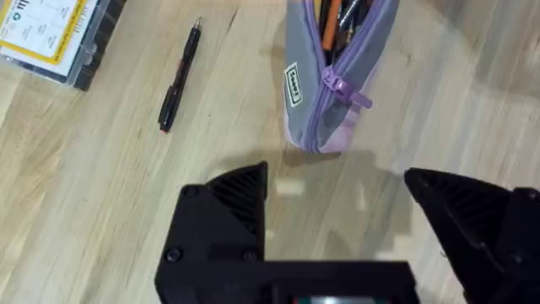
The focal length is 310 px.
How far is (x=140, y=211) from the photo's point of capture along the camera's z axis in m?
0.359

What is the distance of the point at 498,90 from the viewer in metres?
0.339

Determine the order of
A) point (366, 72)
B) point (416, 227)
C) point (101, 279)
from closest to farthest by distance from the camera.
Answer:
point (366, 72) < point (416, 227) < point (101, 279)

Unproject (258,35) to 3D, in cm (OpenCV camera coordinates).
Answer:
(-1.1, -14.3, 36.7)

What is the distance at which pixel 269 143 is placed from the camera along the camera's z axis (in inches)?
13.93

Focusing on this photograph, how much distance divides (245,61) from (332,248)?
0.237 m

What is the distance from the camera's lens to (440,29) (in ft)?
1.149

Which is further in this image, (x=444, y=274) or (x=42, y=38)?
(x=42, y=38)

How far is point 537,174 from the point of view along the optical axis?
0.328m

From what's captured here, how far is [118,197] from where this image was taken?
36.3 cm

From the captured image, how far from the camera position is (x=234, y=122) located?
360 millimetres

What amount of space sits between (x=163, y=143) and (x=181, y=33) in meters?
0.137

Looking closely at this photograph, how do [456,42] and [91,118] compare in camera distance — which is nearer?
[456,42]

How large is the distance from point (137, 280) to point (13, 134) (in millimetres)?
239

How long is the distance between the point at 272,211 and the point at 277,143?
0.255ft

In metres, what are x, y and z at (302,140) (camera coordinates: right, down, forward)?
(0.035, -0.015, 0.308)

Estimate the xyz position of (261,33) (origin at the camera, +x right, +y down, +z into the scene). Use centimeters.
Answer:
(-0.8, -14.5, 36.7)

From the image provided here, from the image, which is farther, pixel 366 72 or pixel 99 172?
pixel 99 172

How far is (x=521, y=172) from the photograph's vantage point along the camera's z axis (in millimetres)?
329

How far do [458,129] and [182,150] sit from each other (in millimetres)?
312

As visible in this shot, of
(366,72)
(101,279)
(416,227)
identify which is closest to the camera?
(366,72)

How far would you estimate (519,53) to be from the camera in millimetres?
341

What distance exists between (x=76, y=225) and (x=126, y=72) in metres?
0.193
